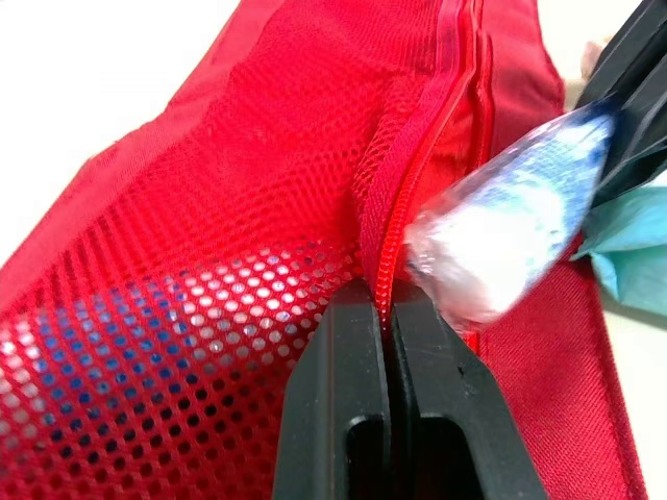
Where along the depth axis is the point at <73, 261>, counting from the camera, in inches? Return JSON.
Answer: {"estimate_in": 3.7}
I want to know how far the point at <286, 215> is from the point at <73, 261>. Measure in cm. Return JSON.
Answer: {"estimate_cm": 5.1}
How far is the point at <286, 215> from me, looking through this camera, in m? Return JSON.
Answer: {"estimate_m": 0.108}
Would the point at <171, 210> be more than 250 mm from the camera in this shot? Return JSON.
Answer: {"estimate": false}
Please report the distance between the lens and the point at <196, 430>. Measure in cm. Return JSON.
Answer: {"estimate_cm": 8.2}
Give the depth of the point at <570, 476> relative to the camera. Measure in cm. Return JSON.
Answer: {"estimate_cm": 9.4}
